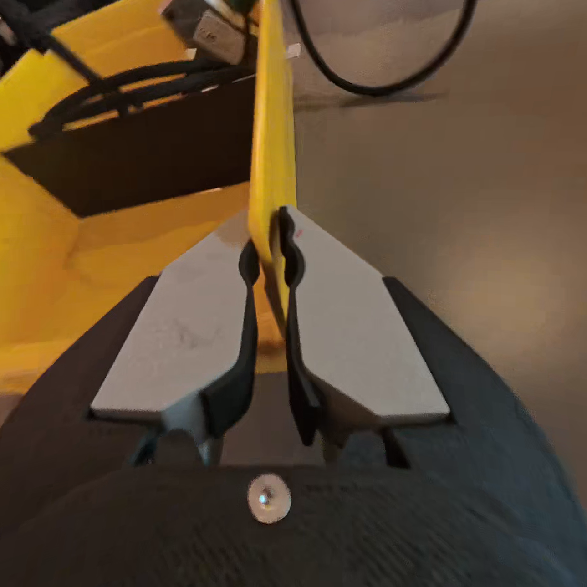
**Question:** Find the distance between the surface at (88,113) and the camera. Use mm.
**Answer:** 211 millimetres

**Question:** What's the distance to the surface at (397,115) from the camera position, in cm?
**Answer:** 25 centimetres

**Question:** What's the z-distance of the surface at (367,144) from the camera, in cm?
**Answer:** 25 centimetres

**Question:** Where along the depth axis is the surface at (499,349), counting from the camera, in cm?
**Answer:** 17 centimetres

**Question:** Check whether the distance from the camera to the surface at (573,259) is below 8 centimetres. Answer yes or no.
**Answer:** No

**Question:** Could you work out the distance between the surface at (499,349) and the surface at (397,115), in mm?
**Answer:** 175 millimetres

